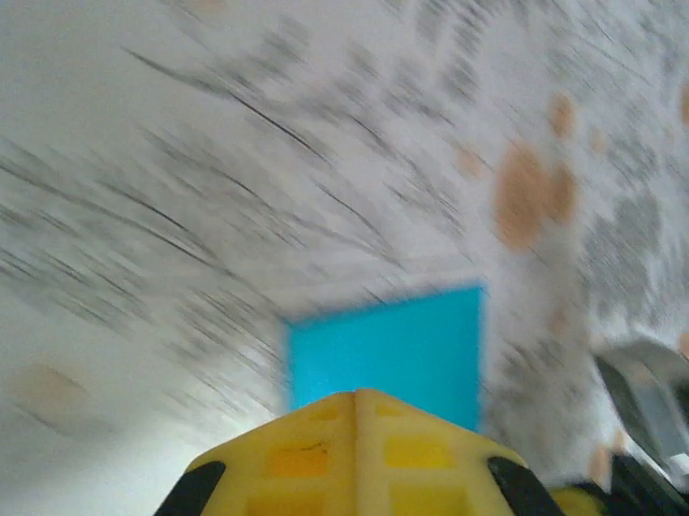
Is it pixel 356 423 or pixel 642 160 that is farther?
pixel 642 160

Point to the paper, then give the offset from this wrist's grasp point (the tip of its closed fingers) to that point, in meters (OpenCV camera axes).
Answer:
[387, 344], offset (0.011, -0.006, 0.047)

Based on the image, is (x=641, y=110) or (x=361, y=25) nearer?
(x=361, y=25)

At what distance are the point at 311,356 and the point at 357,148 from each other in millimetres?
62

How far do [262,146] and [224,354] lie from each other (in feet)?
0.17

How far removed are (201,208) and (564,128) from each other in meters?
0.19

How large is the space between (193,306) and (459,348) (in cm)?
11.0

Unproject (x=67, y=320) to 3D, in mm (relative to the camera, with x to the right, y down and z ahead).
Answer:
(-55, 12, 82)

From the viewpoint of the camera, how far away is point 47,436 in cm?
8.1

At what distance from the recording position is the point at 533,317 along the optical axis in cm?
20.7

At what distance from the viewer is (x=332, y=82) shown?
117mm

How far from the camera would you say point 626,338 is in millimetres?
304

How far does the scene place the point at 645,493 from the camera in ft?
0.58

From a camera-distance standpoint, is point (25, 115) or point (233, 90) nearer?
point (25, 115)

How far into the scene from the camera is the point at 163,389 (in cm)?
9.5

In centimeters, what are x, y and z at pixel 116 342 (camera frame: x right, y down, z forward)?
(-4.9, 1.8, 8.8)

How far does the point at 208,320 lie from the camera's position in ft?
0.33

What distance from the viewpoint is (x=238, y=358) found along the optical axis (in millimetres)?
106
